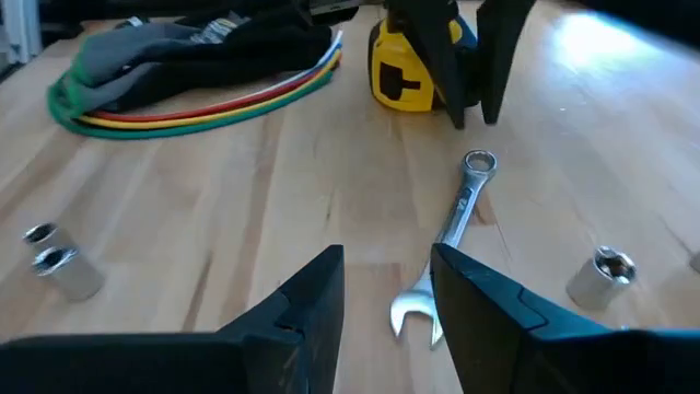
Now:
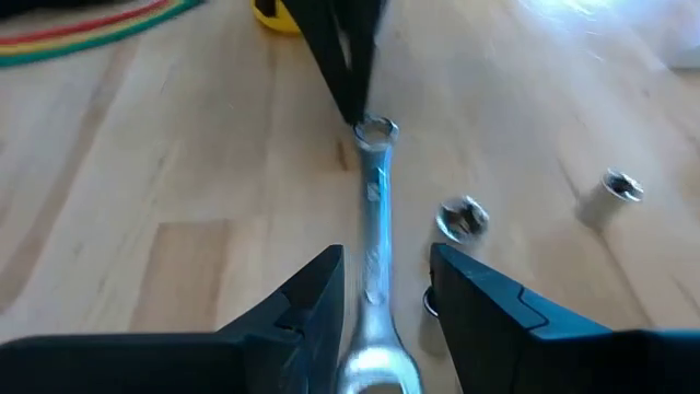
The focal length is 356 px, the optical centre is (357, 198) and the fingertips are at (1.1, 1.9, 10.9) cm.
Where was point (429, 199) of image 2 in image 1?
[561, 251]
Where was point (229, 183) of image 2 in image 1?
[389, 233]
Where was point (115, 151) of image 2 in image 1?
[289, 203]
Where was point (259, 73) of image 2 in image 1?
[391, 144]
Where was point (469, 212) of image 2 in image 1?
[617, 259]
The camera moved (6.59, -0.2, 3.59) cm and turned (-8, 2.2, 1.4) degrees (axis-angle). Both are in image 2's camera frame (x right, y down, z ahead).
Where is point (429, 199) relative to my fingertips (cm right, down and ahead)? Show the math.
Match in image 1: (561, 251)
Lens distortion: small
Corrected for the turn = (561, 251) rotated by (8, -2.2, -1.4) degrees = (542, 196)
Parallax in x = 542 − 429 = 113 px
Pixels from centre = 542 − 357 = 185 px
Depth = (focal length × move right − pixels from centre × move ahead) / parallax = (356 × 6.59 − 185 × 3.59) / 113 = (2346.04 − 664.15) / 113 = 1681.89 / 113 = 14.9 cm
Right of the camera = (x − centre x) × depth / focal length = (429 − 357) × 14.9 / 356 = 3.0 cm
Down from the camera = (y − centre y) × depth / focal length = (199 − 198) × 14.9 / 356 = 0.0 cm
From the fingertips = (right, down, depth) − fingertips = (3.0, 0.0, 14.9) − (1.1, 1.9, 10.9) = (1.9, -1.9, 4.0) cm
Between the fingers? no
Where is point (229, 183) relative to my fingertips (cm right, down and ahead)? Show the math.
Match in image 1: (389, 233)
Lens distortion: small
Corrected for the turn = (389, 233) rotated by (8, -2.2, -1.4) degrees = (375, 183)
Parallax in x = 375 − 229 = 146 px
Pixels from centre = 375 − 357 = 18 px
Depth = (focal length × move right − pixels from centre × move ahead) / parallax = (356 × 6.59 − 18 × 3.59) / 146 = (2346.04 − 64.62) / 146 = 2281.42 / 146 = 15.6 cm
Right of the camera = (x − centre x) × depth / focal length = (229 − 357) × 15.6 / 356 = -5.6 cm
Down from the camera = (y − centre y) × depth / focal length = (183 − 198) × 15.6 / 356 = -0.7 cm
From the fingertips = (right, down, depth) − fingertips = (-5.6, -0.7, 15.6) − (1.1, 1.9, 10.9) = (-6.7, -2.6, 4.7) cm
Between the fingers? no
